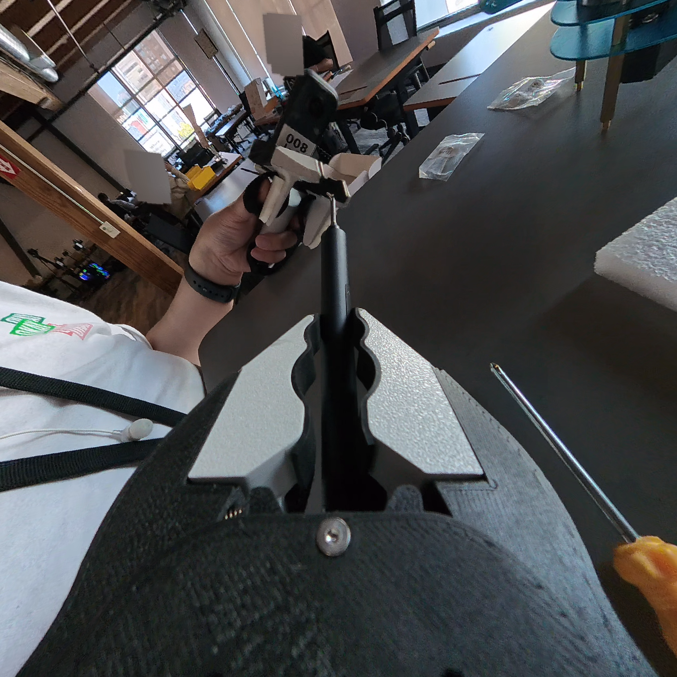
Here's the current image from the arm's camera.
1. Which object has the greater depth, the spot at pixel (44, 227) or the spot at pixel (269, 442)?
spot at pixel (44, 227)
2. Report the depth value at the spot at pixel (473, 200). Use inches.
8.8
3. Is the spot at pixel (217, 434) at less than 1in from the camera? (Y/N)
N
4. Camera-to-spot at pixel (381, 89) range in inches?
81.4
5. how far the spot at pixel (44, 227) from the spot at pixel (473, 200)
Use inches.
280.8
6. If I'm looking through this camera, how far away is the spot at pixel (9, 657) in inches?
4.2
